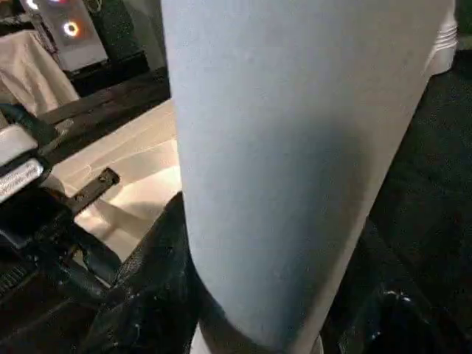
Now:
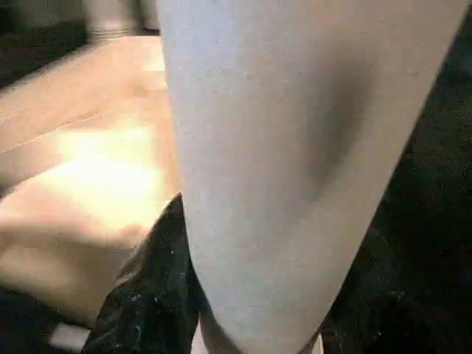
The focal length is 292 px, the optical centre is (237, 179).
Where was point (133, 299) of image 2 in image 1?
on the gripper
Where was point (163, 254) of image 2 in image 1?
on the gripper
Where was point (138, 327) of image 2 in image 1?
on the gripper
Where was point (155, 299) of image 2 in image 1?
on the gripper
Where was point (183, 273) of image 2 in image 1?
on the gripper
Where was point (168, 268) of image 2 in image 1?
on the gripper
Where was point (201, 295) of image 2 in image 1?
on the gripper
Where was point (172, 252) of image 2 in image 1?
on the gripper
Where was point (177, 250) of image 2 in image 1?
on the gripper
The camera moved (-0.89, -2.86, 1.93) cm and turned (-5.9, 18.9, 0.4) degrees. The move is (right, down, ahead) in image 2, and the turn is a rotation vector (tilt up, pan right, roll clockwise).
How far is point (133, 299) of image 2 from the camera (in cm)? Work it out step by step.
Match in image 1: it moves with the camera, so can't triangulate
Depth ≈ 6.2 cm
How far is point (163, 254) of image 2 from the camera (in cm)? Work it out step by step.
Match in image 1: it moves with the camera, so can't triangulate
Depth ≈ 7.3 cm
